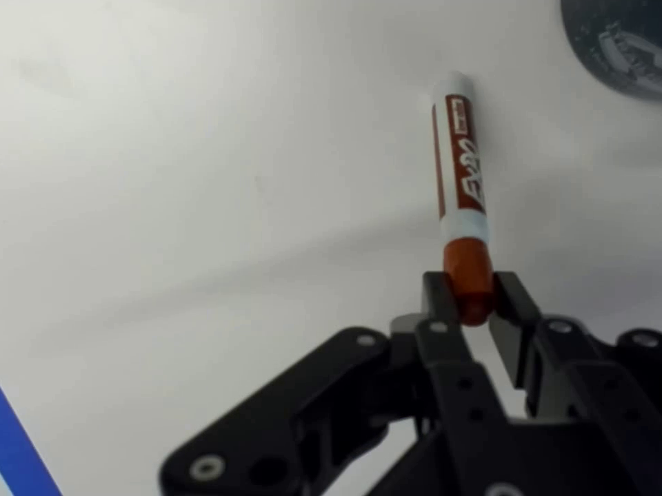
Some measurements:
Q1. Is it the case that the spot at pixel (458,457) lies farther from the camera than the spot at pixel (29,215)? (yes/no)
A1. No

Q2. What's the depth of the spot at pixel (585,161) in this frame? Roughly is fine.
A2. 24 cm

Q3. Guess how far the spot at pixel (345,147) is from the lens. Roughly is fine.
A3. 24 cm

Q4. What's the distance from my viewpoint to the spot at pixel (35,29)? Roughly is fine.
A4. 23 cm

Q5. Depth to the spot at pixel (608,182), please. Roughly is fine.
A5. 24 cm

